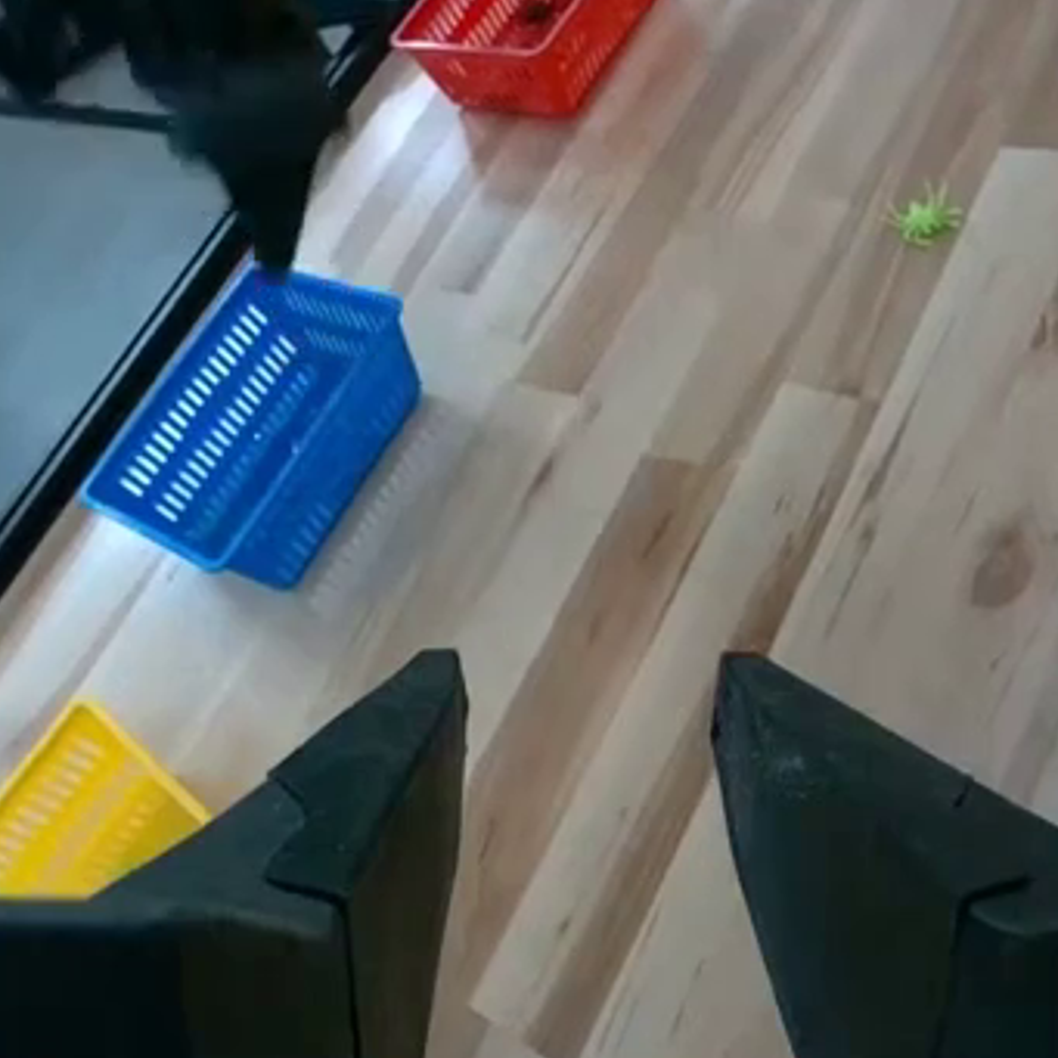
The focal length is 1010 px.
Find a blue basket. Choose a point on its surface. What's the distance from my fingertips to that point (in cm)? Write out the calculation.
Where the fingertips would meet: pixel (602, 704), depth ≈ 11.0 cm
Blue basket: pixel (265, 426), depth ≈ 54.6 cm
Ahead = object depth − fingertip depth = 54.6 − 11.0 = 43.6 cm
Right of the fingertips ≈ -14.3 cm
Down from the fingertips ≈ -7.5 cm
Total distance = √(ahead² + right² + down²) = √(43.6² + (-14.3)² + (-7.5)²) = 46.5 cm
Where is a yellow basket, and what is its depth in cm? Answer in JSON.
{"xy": [91, 811], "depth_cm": 43.6}
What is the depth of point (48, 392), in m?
2.214
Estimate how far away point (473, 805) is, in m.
0.393
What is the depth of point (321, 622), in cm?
46.8
